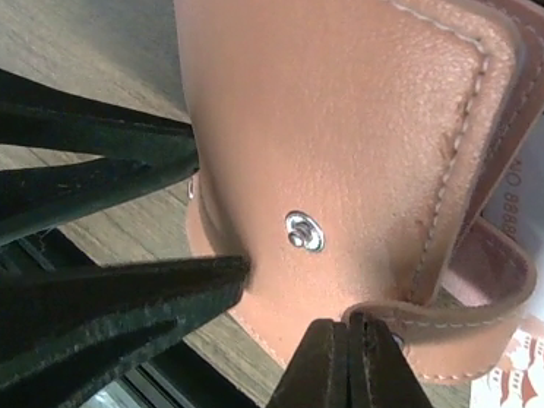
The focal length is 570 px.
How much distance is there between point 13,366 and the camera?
97mm

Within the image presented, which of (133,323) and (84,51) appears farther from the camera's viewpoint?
(84,51)

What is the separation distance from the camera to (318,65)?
0.086 meters

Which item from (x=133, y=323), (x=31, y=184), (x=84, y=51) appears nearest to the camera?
(x=133, y=323)

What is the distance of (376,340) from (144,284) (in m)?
0.049

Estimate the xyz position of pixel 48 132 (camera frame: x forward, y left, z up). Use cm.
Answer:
(12.6, 4.7, 1.6)

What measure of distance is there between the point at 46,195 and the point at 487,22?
11.8 cm

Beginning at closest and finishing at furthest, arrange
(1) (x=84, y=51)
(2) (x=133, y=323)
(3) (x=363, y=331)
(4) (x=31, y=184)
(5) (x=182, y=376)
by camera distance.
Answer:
(3) (x=363, y=331)
(2) (x=133, y=323)
(4) (x=31, y=184)
(1) (x=84, y=51)
(5) (x=182, y=376)

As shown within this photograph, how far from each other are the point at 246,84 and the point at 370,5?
0.109 feet

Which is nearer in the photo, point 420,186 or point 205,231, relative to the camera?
point 420,186

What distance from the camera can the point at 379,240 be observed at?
93mm

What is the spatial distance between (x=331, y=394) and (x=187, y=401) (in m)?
0.221

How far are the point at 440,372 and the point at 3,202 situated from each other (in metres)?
0.111

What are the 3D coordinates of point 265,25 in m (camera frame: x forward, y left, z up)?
(0.090, 0.001, 0.029)

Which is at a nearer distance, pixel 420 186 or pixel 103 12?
pixel 420 186

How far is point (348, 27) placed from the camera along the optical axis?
7.8 centimetres

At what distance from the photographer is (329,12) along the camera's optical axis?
79 millimetres

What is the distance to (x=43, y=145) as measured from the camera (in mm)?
129

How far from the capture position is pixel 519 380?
11.8 cm

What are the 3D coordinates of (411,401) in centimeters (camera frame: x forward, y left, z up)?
(6.5, -1.6, -2.2)

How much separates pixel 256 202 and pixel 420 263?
39 mm

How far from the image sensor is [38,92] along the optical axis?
0.123 m

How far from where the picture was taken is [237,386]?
0.755ft
